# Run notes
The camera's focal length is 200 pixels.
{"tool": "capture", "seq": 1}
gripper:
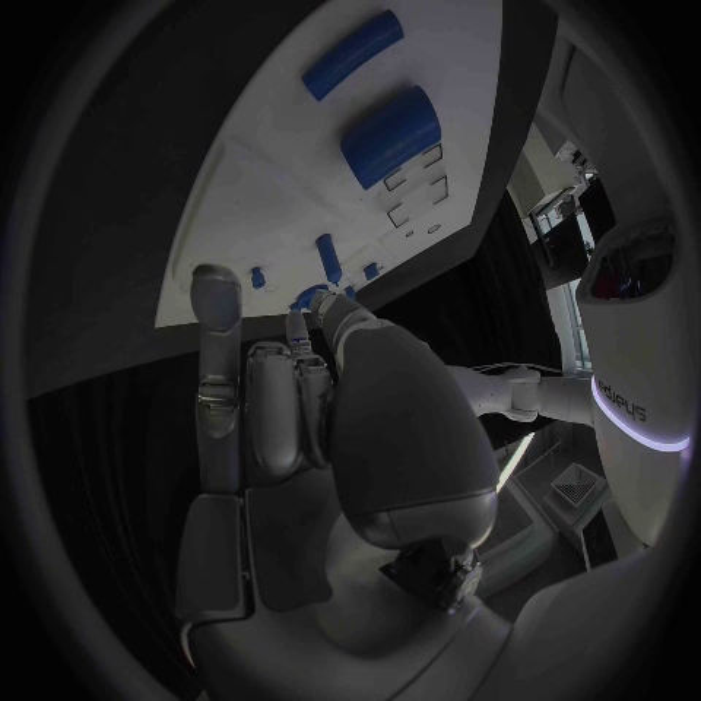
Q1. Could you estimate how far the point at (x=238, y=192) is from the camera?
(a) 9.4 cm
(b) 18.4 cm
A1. a

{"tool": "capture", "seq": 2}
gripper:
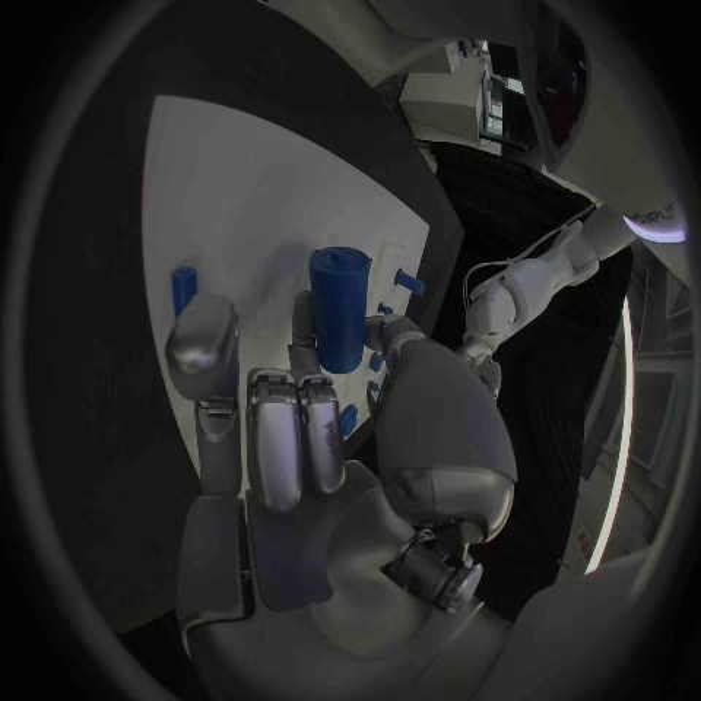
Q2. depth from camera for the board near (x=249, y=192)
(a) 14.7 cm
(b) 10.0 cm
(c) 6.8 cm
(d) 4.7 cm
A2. b

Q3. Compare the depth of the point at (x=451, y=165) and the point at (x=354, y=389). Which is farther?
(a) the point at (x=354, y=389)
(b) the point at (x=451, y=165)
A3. b

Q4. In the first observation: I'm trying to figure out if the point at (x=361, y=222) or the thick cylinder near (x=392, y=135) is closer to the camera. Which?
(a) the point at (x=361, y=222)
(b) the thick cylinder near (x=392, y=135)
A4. b

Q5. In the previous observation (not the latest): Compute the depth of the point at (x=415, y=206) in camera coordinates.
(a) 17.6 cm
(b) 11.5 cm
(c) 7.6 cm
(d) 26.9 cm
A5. a

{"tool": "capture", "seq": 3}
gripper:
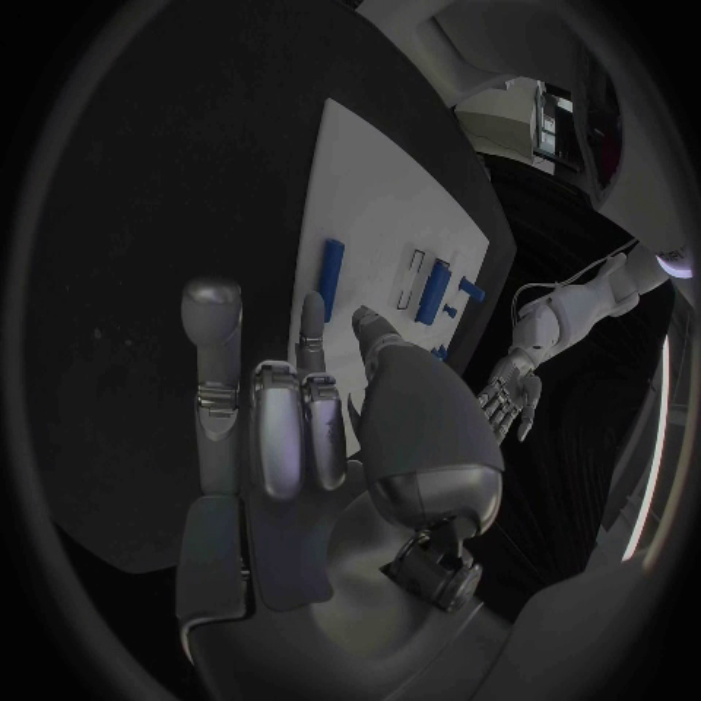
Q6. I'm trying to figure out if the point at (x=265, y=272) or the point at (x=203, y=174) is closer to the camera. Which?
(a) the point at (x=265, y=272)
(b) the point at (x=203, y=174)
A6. b

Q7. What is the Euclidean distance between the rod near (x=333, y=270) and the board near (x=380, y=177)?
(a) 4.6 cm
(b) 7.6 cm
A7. b

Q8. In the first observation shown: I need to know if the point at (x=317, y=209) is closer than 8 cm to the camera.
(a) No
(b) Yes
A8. a

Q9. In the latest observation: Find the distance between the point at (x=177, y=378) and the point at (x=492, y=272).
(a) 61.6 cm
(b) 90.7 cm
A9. a

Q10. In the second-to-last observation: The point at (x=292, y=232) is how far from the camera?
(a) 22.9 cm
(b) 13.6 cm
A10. b

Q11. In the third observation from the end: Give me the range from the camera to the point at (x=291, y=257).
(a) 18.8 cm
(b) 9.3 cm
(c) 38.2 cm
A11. a

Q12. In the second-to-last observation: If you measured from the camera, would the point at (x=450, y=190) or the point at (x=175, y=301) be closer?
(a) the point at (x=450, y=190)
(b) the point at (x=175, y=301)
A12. b

